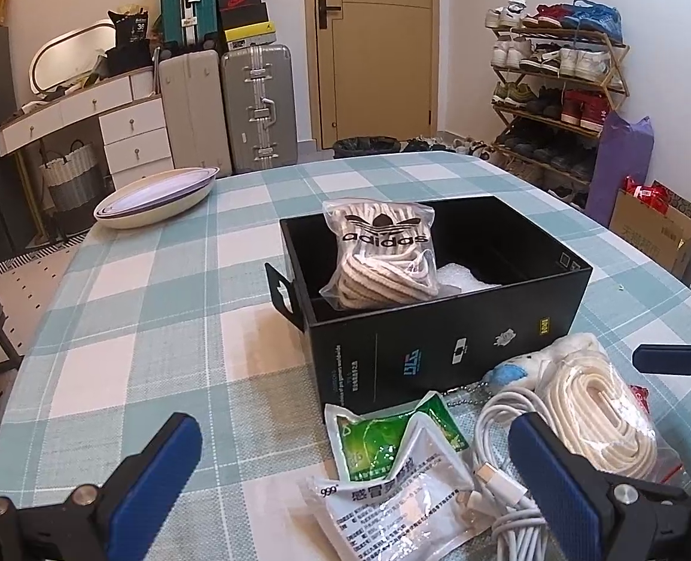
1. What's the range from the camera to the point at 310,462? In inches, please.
Approximately 7.0 in.
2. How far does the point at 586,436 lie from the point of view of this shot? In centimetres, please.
Close to 13.5 cm.
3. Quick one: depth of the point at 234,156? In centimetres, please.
177.2 cm.
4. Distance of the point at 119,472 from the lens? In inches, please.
About 2.7 in.
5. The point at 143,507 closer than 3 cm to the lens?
No.
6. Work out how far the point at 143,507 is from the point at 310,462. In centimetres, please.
About 12.4 cm apart.
